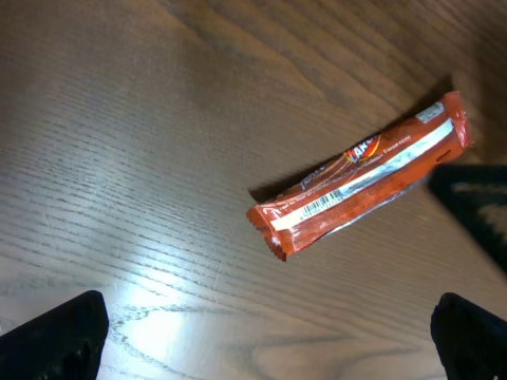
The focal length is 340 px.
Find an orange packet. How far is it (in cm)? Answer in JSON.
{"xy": [376, 169], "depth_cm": 24.5}
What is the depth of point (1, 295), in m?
0.236
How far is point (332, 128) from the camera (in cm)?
25.0
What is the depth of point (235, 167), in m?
0.243
